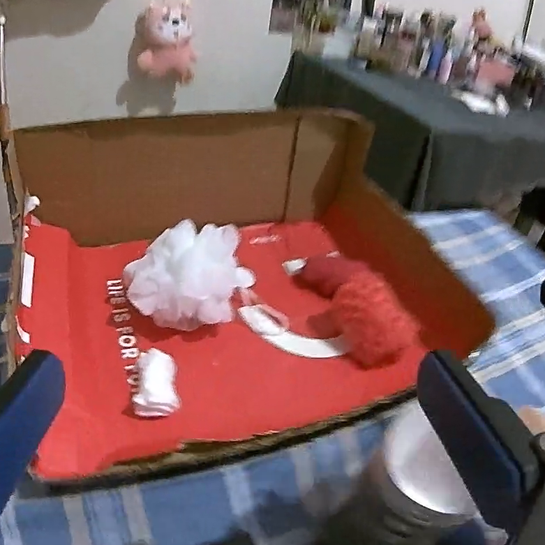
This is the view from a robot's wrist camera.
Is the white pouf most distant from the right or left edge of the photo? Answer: right
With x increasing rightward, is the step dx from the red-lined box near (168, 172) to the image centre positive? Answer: yes
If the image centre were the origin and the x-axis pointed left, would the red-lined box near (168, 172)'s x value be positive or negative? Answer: positive
